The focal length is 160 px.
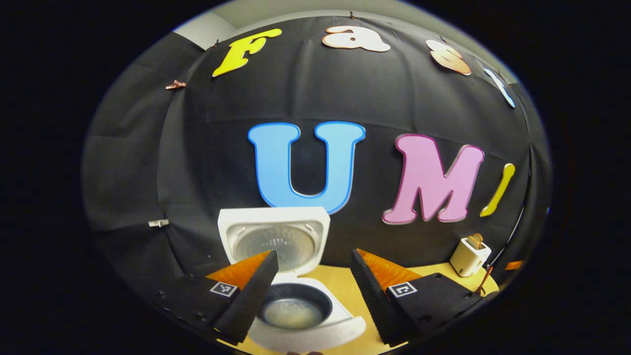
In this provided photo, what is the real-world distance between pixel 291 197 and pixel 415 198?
1.232 feet

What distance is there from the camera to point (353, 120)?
0.38 m

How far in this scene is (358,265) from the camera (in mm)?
112

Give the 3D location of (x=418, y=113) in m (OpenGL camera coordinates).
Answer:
(0.290, 0.214, -0.329)

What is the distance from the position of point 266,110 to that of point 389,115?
0.35 m

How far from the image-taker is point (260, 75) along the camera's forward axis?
1.230 feet

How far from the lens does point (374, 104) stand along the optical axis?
353 millimetres

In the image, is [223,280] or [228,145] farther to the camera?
[228,145]

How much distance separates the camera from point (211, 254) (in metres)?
0.56

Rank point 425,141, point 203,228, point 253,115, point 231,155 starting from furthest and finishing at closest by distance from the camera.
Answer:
point 203,228
point 231,155
point 253,115
point 425,141

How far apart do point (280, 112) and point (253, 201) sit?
0.33 m

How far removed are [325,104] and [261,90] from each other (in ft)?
0.69

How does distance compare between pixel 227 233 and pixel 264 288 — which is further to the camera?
pixel 227 233

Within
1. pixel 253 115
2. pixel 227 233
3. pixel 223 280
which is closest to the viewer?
pixel 223 280

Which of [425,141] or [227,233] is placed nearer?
[227,233]

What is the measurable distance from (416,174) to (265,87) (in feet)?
1.74

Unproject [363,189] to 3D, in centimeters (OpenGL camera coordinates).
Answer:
(13.7, -2.5, -42.3)

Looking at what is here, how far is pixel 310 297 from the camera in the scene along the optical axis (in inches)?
13.20

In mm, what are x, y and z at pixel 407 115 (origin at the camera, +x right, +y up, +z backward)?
(255, 205, -339)

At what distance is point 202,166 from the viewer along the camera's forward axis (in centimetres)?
50.0

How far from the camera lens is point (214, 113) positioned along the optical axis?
431mm

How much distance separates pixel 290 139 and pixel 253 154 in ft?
0.42

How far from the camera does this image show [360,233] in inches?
18.78
